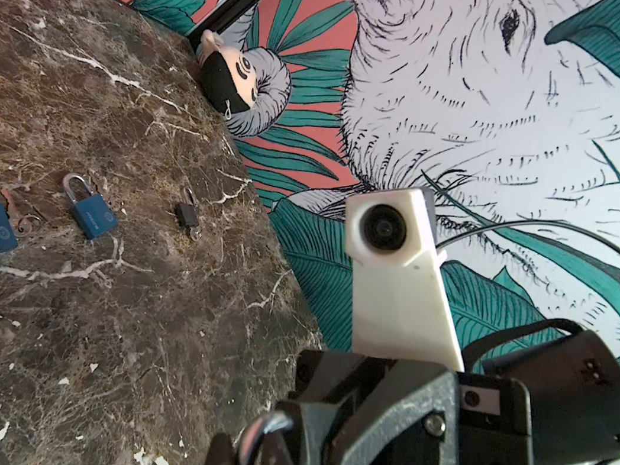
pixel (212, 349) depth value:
45.5 centimeters.
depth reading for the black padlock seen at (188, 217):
50.4 centimeters.
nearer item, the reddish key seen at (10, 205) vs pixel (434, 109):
The reddish key seen at (10, 205).
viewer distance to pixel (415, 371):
16.0 centimeters.
